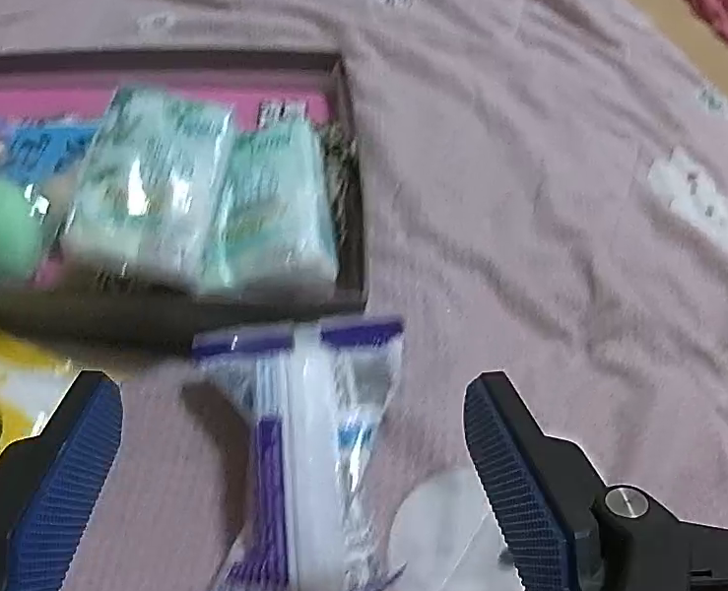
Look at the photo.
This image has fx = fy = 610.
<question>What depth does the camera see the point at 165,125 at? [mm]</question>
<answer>220</answer>
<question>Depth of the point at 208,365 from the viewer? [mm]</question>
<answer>213</answer>
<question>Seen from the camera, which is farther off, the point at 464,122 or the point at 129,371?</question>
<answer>point at 464,122</answer>
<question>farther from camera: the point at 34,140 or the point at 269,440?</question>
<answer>point at 34,140</answer>
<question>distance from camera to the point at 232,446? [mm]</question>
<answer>219</answer>
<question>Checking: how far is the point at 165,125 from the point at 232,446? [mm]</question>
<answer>126</answer>
